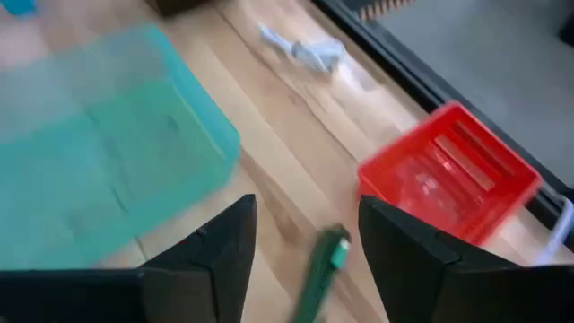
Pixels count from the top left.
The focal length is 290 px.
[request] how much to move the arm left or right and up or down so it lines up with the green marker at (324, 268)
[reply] Right 24 mm and down 129 mm
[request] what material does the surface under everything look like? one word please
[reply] wood
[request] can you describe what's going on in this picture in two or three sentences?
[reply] a dark two-fingered gripper is seen from above a light wooden surface, with a slim green marker-like object near its fingers. a see-through teal bin sits on the left and a small red basket is on the right. a small whitish object lies further back, and there's something grey with a dark edge in the upper right.
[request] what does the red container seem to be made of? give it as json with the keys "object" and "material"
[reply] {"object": "red container", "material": "plastic"}
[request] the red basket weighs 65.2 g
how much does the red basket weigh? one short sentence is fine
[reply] the red basket weighs 65.2 g.
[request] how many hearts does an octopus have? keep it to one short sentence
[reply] an octopus has three hearts.
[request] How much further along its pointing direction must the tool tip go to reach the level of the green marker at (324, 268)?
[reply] About 116 mm
